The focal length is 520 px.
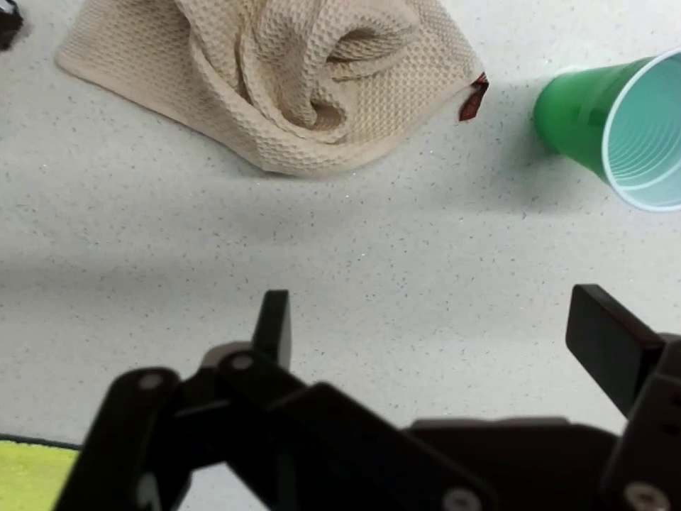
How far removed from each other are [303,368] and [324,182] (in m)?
0.169

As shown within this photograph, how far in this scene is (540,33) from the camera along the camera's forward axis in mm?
381

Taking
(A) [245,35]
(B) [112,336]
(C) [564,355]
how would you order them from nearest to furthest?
(A) [245,35] < (B) [112,336] < (C) [564,355]

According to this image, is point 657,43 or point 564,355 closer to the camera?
point 657,43

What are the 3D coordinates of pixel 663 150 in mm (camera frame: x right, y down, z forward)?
(220, -71, 359)

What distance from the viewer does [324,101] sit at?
33.9 centimetres

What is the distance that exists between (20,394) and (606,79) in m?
0.495

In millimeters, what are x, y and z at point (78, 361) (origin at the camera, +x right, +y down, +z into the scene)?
(-218, 88, 429)

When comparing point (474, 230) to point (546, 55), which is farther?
point (474, 230)

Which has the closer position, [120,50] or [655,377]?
[655,377]

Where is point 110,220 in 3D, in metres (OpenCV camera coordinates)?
(-0.174, -0.027, 0.390)

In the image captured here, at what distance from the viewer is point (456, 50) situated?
372 millimetres

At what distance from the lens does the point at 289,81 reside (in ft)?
1.046

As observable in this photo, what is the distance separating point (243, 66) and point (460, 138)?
0.569 ft

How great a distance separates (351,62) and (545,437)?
0.954 feet

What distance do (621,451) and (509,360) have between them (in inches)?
16.72

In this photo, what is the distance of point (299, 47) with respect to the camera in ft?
0.992

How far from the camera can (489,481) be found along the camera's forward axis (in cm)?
8.3

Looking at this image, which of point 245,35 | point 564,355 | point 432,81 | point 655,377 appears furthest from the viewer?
point 564,355

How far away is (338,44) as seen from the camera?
32.0cm

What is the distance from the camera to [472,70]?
38.1 cm

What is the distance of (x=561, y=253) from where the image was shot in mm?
449

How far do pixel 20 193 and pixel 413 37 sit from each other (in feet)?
0.982
